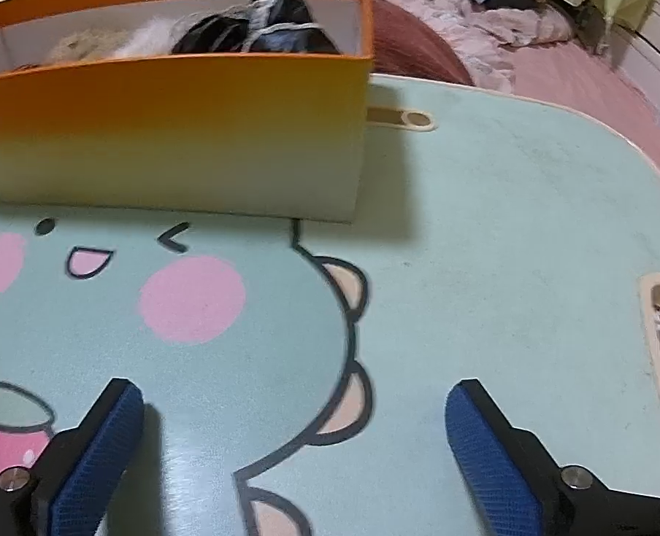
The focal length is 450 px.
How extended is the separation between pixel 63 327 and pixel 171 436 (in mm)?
59

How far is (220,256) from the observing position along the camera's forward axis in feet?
0.53

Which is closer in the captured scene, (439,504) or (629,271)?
(439,504)

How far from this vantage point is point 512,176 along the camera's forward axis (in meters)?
0.20

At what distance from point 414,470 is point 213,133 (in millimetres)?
123

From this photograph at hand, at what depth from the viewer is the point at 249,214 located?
0.17 m

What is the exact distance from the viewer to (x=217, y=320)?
0.14m

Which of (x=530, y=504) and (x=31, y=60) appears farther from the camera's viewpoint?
(x=31, y=60)

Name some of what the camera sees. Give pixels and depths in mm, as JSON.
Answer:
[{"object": "mint cartoon table", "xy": [477, 245], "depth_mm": 171}, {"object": "orange-to-yellow box", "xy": [133, 136], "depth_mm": 143}]

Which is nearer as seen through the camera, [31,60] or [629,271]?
[629,271]

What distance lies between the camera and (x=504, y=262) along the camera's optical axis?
16.7 centimetres

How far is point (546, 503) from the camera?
70mm

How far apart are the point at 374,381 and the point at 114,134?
0.402 feet

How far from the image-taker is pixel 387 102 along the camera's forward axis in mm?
233

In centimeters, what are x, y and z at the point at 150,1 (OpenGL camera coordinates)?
(-9.5, 14.7, -20.1)

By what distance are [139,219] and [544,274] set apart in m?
0.16

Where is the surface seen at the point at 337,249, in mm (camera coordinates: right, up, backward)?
(3, 7, -167)

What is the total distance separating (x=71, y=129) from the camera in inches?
5.52
